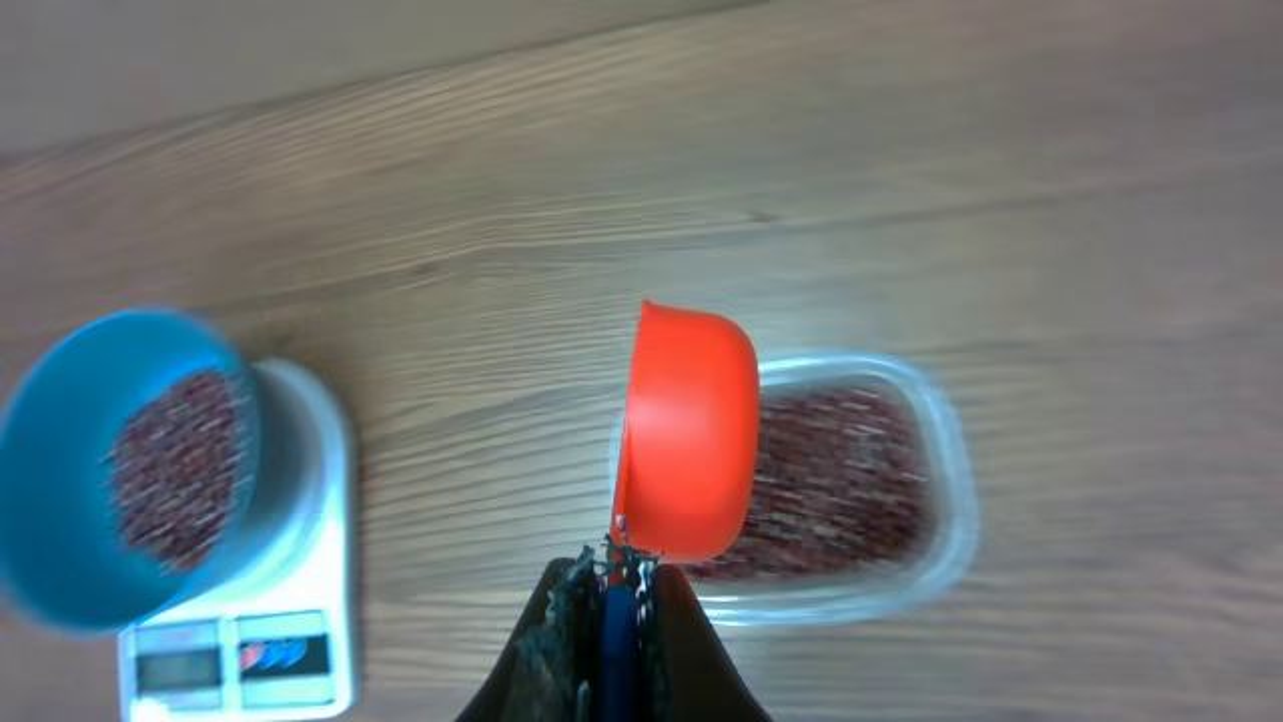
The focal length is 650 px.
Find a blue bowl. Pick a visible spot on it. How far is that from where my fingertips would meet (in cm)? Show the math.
Where the fingertips would meet: pixel (634, 597), depth ≈ 9.5 cm
Blue bowl: pixel (91, 584), depth ≈ 35.4 cm
Ahead = object depth − fingertip depth = 35.4 − 9.5 = 25.9 cm
Right of the fingertips ≈ -29.9 cm
Down from the fingertips ≈ 9.0 cm
Straight-line distance = √(ahead² + right² + down²) = √(25.9² + (-29.9)² + 9.0²) = 40.6 cm
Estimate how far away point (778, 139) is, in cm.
41.3
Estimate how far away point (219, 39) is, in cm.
44.2
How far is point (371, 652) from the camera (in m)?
0.394
